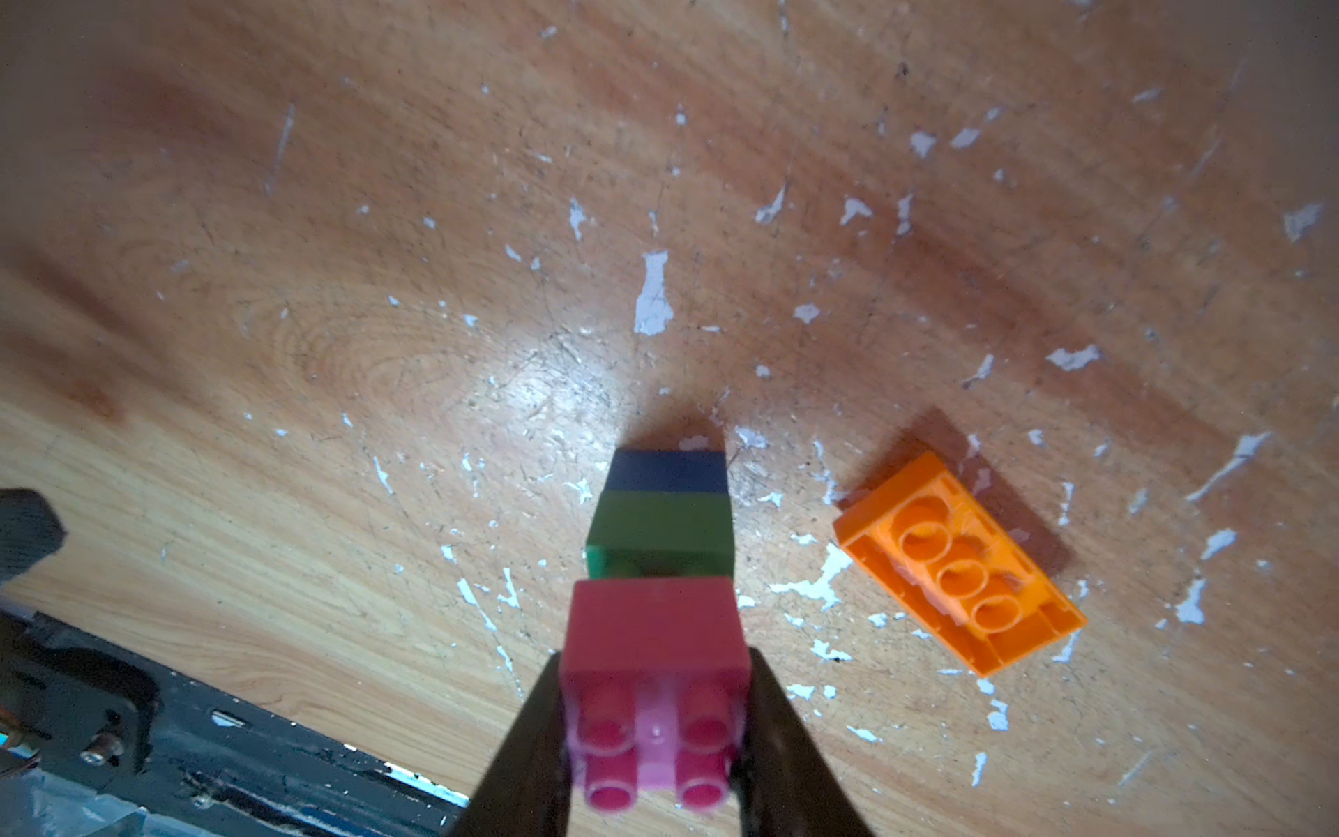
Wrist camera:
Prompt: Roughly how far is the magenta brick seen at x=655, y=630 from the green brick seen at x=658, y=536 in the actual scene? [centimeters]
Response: 2.2

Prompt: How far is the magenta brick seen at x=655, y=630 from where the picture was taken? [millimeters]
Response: 80

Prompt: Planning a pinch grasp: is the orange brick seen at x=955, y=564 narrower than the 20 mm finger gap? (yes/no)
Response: no

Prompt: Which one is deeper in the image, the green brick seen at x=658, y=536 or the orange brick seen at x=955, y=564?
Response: orange brick

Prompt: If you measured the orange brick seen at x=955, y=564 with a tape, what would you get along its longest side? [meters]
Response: 0.066

